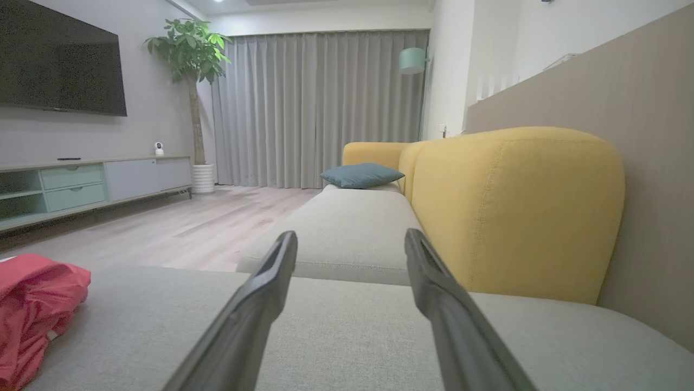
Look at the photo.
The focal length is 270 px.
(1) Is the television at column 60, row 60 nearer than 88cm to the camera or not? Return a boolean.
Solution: false
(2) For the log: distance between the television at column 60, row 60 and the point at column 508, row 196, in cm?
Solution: 302.4
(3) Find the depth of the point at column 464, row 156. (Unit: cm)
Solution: 68.3
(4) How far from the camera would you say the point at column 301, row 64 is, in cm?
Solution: 354.8
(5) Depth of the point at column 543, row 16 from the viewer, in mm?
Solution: 1274
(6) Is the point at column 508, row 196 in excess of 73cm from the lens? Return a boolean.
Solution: false
